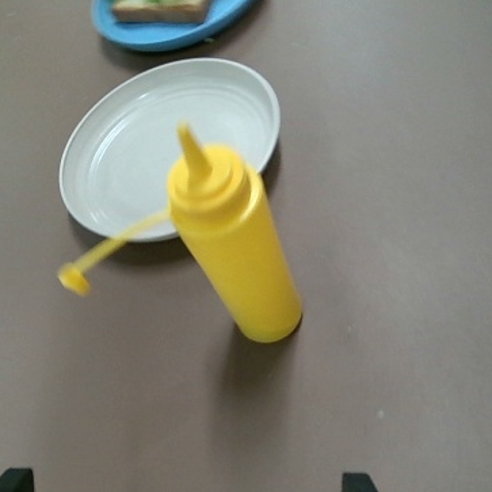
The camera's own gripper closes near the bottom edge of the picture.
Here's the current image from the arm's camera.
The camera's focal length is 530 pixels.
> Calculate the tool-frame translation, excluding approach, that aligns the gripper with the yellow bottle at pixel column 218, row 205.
Move 0.8cm to the right and 9.0cm up.
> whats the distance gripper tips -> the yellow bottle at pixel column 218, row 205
I estimate 11.9cm.
